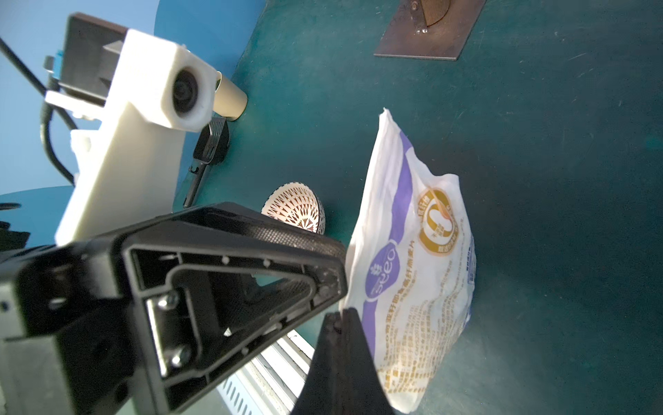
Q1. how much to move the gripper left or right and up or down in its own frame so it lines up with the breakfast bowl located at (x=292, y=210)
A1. Go 6.2 centimeters to the left and 8.9 centimeters down.

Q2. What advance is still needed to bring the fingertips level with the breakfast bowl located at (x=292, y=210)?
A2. 25.6 centimeters in the pointing direction.

